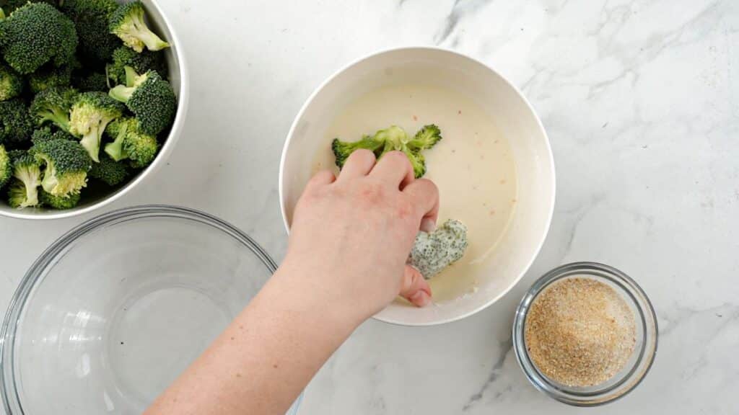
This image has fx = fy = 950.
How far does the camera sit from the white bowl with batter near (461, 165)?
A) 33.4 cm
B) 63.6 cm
B)
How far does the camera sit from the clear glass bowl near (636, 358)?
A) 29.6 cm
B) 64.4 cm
B)
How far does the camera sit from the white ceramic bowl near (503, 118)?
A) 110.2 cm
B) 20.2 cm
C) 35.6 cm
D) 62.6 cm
D)
